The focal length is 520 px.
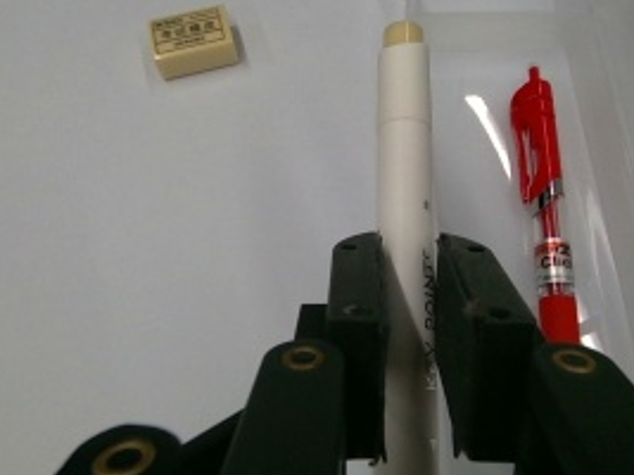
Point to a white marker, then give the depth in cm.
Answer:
(404,146), 9.4 cm

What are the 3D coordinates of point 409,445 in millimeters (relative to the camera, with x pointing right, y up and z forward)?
(15, -33, 82)

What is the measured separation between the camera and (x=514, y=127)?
19.2cm

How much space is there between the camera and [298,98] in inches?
8.25

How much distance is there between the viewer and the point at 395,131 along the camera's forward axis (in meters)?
0.095

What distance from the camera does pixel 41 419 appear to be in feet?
0.554

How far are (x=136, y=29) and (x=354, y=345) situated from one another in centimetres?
21.0

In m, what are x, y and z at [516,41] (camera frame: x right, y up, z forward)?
(0.085, 0.083, 0.213)

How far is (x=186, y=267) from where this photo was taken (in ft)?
0.607

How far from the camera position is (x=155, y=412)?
0.167 meters

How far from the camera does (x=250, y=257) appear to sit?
184mm

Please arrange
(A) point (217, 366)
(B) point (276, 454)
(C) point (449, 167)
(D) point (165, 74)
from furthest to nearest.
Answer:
1. (D) point (165, 74)
2. (C) point (449, 167)
3. (A) point (217, 366)
4. (B) point (276, 454)

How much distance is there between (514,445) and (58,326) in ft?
0.525

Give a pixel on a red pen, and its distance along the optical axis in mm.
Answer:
[544, 203], 173 mm

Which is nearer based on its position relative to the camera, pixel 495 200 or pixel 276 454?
pixel 276 454

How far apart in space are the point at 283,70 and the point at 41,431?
0.157 m

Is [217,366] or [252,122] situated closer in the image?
[217,366]

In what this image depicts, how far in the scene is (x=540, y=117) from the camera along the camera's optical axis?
0.605 ft

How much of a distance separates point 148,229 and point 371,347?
0.466 ft
